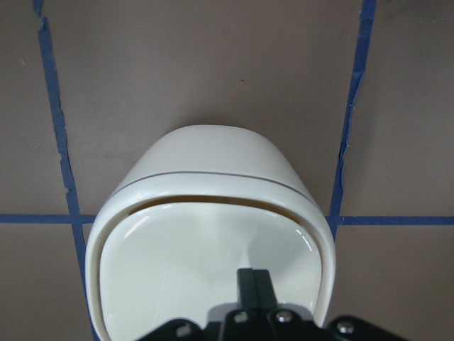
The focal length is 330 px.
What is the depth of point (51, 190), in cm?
29.6
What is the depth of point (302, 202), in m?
0.158
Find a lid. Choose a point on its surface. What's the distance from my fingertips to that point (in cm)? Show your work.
Where the fingertips would meet: pixel (253, 291), depth ≈ 16.0 cm
Lid: pixel (172, 257), depth ≈ 16.0 cm
Forward = object depth - fingertip depth = 16.0 - 16.0 = 0.0 cm
Right of the fingertips ≈ -3.9 cm
Down from the fingertips ≈ -1.6 cm
Distance = sqrt(forward^2 + right^2 + down^2) = sqrt(0.0^2 + (-3.9)^2 + (-1.6)^2) = 4.2 cm
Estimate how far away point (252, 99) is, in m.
0.268
